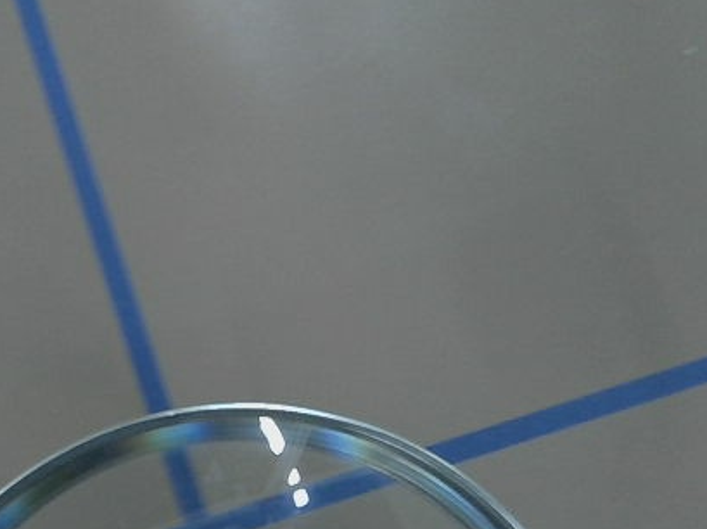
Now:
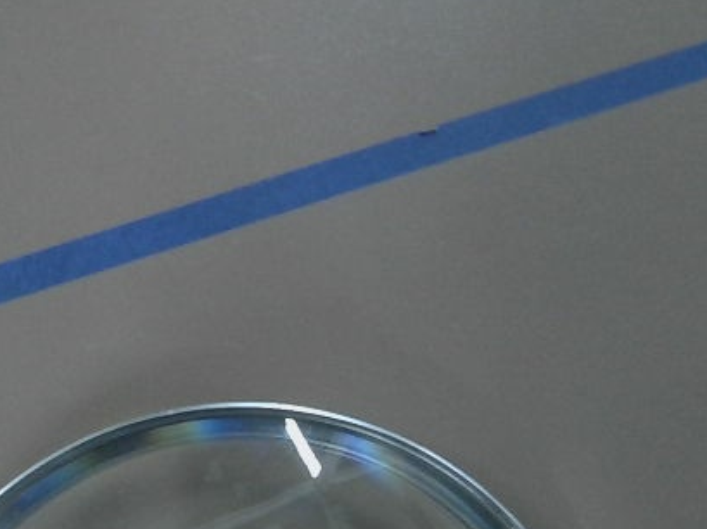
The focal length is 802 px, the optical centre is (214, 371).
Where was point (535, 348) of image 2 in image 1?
out of view
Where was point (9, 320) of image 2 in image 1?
out of view
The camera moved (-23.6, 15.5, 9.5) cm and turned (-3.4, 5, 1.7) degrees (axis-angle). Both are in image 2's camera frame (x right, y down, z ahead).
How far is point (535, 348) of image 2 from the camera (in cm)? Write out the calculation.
In image 1: out of view, so can't triangulate
Depth: about 21.2 cm
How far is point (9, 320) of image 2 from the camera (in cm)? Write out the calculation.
In image 1: out of view, so can't triangulate
Depth: about 20.4 cm
